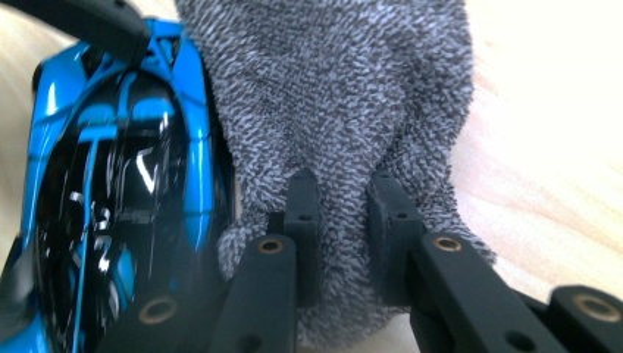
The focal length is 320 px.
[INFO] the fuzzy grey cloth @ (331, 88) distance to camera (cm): 8.3
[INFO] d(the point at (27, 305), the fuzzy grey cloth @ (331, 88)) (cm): 10.2
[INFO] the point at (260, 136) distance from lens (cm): 9.0
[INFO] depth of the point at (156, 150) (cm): 9.8
